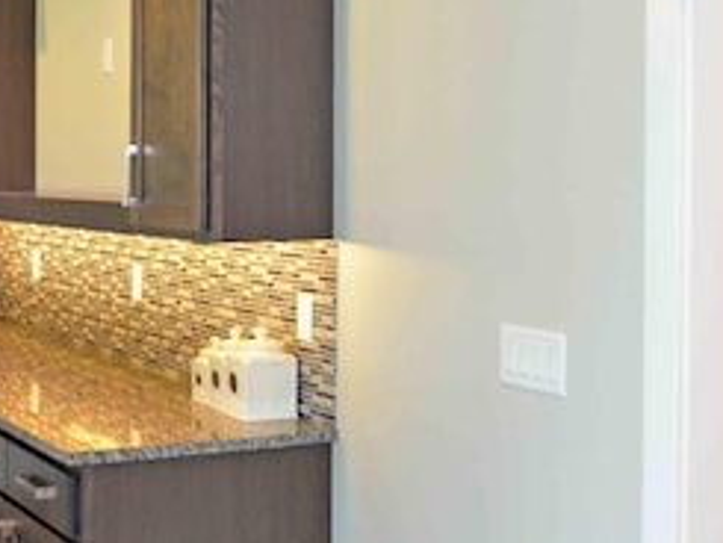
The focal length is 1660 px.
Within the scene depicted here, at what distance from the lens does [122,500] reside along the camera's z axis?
12.1ft

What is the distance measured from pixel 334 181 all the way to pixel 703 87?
1.31 metres

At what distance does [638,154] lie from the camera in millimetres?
2892

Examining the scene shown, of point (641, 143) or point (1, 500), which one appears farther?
point (1, 500)

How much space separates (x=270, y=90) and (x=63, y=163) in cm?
217

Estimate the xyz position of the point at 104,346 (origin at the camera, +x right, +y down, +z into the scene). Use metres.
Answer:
(-0.84, 0.25, 5.46)

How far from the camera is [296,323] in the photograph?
4122mm

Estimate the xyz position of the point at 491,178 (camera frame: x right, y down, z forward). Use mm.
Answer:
(260, -186, 3342)

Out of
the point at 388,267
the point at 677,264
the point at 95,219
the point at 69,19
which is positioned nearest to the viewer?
the point at 677,264

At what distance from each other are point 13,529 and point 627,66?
202 cm

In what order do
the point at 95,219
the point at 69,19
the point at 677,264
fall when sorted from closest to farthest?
the point at 677,264, the point at 95,219, the point at 69,19

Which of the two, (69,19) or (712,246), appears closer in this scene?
(712,246)

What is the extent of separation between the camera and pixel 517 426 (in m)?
3.27

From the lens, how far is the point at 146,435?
383 centimetres

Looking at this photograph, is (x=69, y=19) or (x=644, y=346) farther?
(x=69, y=19)

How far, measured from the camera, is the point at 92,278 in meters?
5.57

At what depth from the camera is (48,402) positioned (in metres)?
4.34

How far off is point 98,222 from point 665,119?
223cm

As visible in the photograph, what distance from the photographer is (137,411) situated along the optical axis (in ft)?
13.8

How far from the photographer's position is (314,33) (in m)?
3.88

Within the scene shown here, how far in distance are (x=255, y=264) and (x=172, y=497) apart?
81 cm

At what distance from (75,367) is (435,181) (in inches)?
76.3

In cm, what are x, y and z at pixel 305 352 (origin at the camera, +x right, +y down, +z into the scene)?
(-14, 20, 408)
